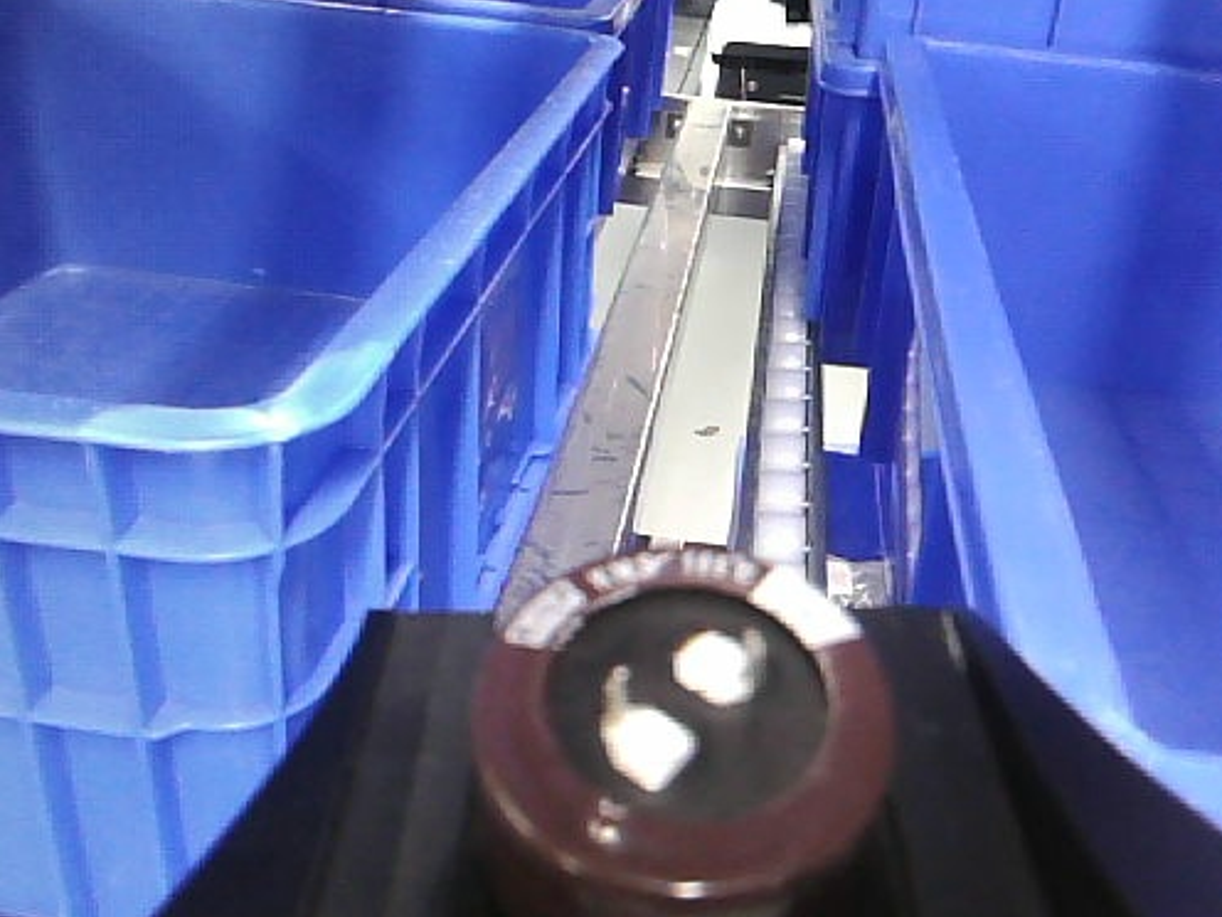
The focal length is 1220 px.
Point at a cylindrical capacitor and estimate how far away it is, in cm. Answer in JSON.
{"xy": [681, 721], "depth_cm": 8.5}
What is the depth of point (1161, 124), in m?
0.563
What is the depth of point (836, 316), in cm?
66.6
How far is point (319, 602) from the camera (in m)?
0.274
